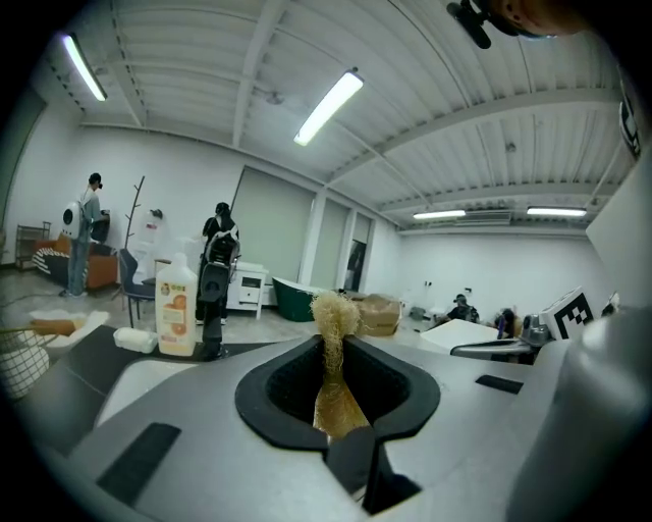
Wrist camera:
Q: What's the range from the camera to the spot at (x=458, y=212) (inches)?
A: approximately 102.1 in
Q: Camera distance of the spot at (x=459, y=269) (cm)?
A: approximately 336.4 cm
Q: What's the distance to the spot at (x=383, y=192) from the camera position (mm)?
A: approximately 3269 mm
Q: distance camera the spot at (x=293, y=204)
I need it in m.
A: approximately 3.058 m
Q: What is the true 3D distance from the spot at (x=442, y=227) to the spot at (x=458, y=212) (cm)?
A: approximately 113.1 cm
